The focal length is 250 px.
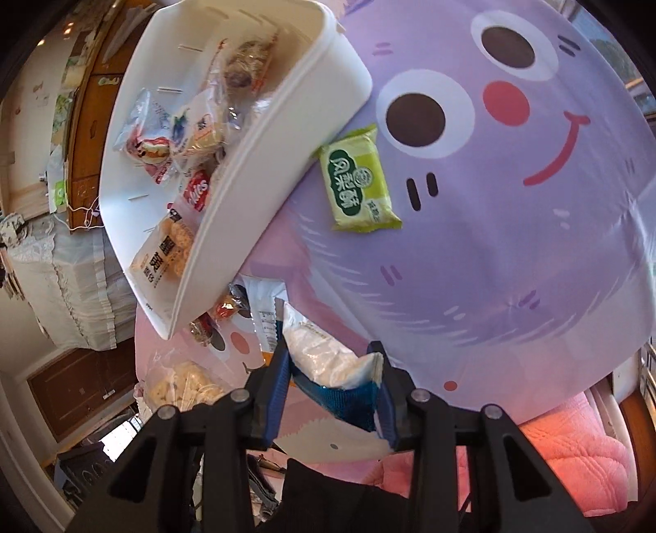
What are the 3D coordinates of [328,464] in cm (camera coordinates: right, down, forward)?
(0.0, 29.3, 32.6)

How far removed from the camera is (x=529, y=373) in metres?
0.143

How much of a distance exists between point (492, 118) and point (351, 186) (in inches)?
4.07

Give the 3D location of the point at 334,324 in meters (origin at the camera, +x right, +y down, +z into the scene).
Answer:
(0.005, 0.036, 0.212)

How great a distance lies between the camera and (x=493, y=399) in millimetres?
165

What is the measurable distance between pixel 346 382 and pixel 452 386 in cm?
13.3

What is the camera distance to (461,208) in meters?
0.135

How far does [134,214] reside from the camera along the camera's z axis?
27.1 centimetres

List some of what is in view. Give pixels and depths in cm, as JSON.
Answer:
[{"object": "teal-wrapped snack", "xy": [340, 377], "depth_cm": 10.2}, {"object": "green packet", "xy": [357, 181], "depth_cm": 14.3}]

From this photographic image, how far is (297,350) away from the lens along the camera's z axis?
11.1 cm

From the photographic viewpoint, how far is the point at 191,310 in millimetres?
215

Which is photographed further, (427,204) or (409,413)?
(427,204)

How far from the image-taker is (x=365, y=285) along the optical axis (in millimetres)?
186

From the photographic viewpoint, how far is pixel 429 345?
17.8 centimetres

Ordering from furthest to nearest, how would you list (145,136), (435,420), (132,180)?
(132,180), (145,136), (435,420)

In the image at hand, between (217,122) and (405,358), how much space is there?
0.747ft

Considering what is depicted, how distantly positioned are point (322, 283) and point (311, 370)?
0.105 metres

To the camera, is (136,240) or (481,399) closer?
(481,399)
